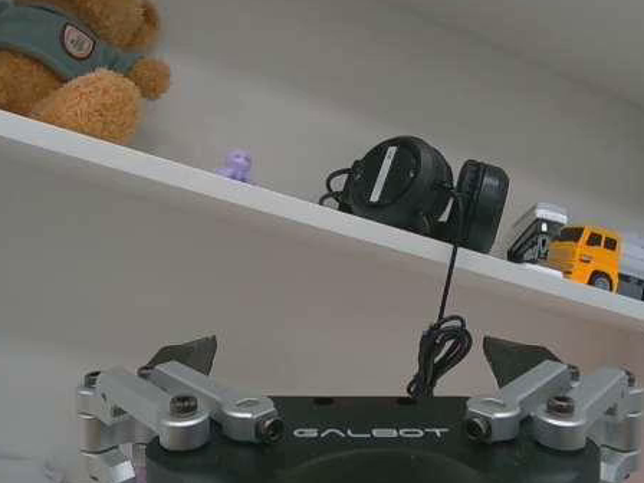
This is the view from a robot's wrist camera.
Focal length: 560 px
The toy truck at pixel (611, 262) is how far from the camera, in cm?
Estimated at 67.2 centimetres.
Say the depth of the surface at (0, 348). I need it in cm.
About 60.8 centimetres.
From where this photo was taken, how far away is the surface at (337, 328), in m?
Somewhere near 0.715 metres.
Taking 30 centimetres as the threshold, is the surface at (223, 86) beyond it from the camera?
yes
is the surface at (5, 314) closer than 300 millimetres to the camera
no
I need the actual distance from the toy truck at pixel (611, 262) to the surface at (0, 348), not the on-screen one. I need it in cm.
Approximately 70.3 centimetres.
